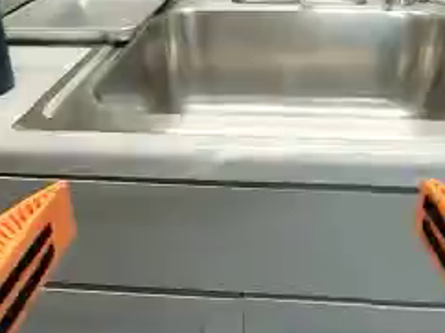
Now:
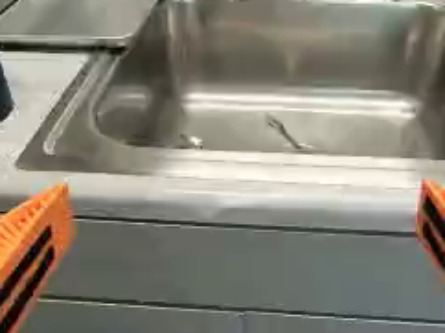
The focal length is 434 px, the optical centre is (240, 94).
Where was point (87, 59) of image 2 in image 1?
[89, 51]
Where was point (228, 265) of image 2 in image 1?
[226, 235]
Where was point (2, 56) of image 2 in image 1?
[7, 42]
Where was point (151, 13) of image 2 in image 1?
[153, 18]
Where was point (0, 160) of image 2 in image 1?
out of view
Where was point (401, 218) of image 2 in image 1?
[401, 171]
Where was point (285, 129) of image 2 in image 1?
hidden
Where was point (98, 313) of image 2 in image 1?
[88, 303]
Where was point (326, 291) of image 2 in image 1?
[328, 266]
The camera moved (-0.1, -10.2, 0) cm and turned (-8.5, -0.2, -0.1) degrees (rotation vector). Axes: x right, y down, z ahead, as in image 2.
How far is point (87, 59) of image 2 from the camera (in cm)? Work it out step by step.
In image 1: (89, 51)
Lens distortion: small
Without the rotation = (89, 51) rotated by (8.5, 0.2, 0.1) degrees = (87, -16)
Shift in y = -16 - 59 = -75 px
Pixels from centre = -16 - 94 = -110 px
Depth = (focal length × move down - pixels from centre × move ahead) / shift = (434 × (-10.2) - (-110) × 0) / (-75) = (-4426.8 - 0) / (-75) = -4426.8 / (-75) = 59.0 cm
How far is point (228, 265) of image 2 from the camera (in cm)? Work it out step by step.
In image 1: (226, 235)
Lens distortion: small
Without the rotation = (226, 235) rotated by (8.5, 0.2, 0.1) degrees = (228, 167)
Shift in y = 167 - 265 = -98 px
Pixels from centre = 167 - 94 = 73 px
Depth = (focal length × move down - pixels from centre × move ahead) / shift = (434 × (-10.2) - 73 × 0) / (-98) = (-4426.8 - 0) / (-98) = -4426.8 / (-98) = 45.2 cm
